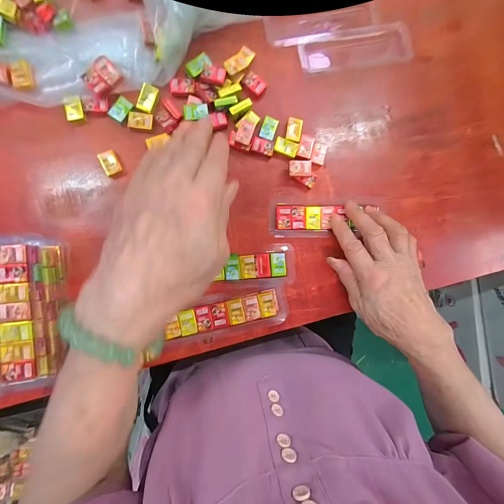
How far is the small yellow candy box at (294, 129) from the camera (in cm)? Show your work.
Edge pixels: (295, 117), (292, 141)
Actual size ~ 2.7 cm
Apparent size = sqrt((295 - 292)**2 + (141 - 117)**2) = 24 px
Focal length ~ 250 px
Depth = focal length * actual size / apparent size = 250 * 2.7 / 24 = 28.1 cm
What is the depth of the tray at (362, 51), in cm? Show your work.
Edge pixels: (299, 58), (411, 39)
Actual size ~ 13.4 cm
Apparent size = sqrt((411 - 299)**2 + (58 - 39)**2) = 114 px
Depth = focal length * actual size / apparent size = 250 * 13.4 / 114 = 29.4 cm
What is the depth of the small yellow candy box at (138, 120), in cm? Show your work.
Edge pixels: (127, 119), (153, 123)
Actual size ~ 2.8 cm
Apparent size = sqrt((153 - 127)**2 + (123 - 119)**2) = 26 px
Depth = focal length * actual size / apparent size = 250 * 2.8 / 26 = 26.9 cm
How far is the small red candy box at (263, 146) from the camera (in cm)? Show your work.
Edge pixels: (251, 143), (273, 150)
Actual size ~ 2.6 cm
Apparent size = sqrt((273 - 251)**2 + (150 - 143)**2) = 23 px
Depth = focal length * actual size / apparent size = 250 * 2.6 / 23 = 28.3 cm
